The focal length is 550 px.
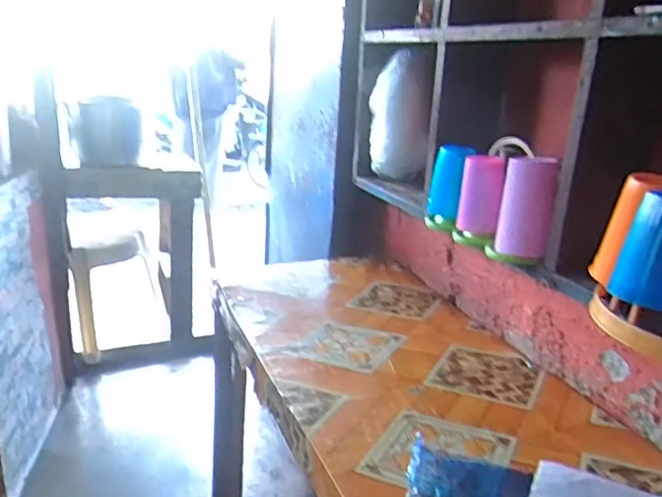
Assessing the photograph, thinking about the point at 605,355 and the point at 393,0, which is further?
the point at 393,0

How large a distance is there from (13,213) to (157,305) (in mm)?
758

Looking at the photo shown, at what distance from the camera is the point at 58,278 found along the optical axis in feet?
5.987

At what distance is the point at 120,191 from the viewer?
1986 mm

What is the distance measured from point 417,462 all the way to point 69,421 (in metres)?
1.497

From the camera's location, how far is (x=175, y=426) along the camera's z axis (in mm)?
2186

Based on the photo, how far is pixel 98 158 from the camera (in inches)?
76.18

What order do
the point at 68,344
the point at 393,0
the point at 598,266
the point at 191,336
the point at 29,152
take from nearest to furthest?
the point at 598,266 → the point at 393,0 → the point at 29,152 → the point at 68,344 → the point at 191,336

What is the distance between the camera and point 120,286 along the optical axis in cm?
202.7

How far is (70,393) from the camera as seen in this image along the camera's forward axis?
72.27 inches

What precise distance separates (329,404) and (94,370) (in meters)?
1.542

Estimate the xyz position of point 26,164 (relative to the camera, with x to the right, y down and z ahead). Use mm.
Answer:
(-889, -246, 1564)

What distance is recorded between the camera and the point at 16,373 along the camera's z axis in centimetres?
143.5

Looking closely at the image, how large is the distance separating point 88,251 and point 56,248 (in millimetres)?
149

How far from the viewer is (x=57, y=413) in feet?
5.673

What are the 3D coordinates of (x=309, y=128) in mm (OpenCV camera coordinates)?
(-58, -323, 1482)

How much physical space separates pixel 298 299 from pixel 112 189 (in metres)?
1.210

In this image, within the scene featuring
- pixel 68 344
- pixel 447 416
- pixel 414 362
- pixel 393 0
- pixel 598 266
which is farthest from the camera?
pixel 68 344

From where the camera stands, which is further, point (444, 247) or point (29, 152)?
point (29, 152)

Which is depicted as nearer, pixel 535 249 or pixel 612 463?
pixel 612 463

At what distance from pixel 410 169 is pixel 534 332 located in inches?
18.81

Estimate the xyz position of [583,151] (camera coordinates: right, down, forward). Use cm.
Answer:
(29.6, -11.4, 66.0)

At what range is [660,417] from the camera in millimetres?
716
